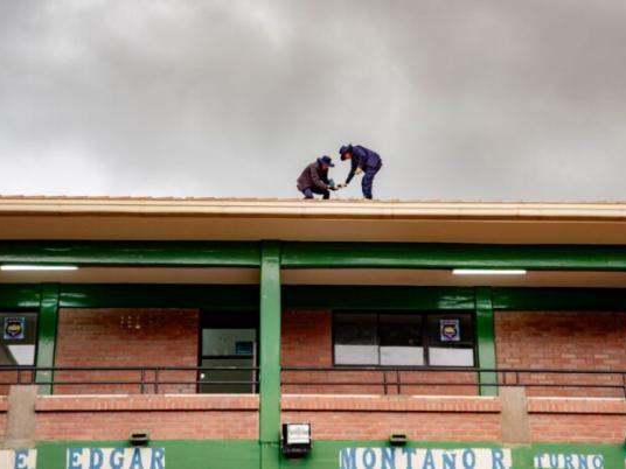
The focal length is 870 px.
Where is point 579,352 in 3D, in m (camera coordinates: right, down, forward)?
(4.70, 2.09, 15.43)

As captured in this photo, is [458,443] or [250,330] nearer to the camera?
[458,443]

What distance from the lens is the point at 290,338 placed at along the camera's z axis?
15.2 meters

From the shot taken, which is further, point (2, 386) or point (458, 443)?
point (2, 386)

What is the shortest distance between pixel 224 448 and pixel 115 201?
12.2 feet

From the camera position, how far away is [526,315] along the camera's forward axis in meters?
15.5

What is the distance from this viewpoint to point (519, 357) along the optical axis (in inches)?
600

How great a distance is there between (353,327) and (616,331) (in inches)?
185

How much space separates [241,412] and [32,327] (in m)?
5.07

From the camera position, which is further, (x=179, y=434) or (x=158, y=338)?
(x=158, y=338)

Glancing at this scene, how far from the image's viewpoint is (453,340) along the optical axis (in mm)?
15554

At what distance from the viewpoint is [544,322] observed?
612 inches

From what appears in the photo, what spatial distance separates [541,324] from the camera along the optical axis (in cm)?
1552

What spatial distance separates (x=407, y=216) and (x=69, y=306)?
641cm

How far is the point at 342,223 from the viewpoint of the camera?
12.3 metres

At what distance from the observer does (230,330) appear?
15.6 m

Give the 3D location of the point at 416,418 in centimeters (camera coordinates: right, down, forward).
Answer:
(146, 259, 1232)

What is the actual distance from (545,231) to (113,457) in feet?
22.7

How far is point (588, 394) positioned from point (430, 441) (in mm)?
4539

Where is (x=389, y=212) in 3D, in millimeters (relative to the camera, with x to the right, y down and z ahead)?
(1048, -296, 11987)

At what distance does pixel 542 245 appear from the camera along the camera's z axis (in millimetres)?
13502
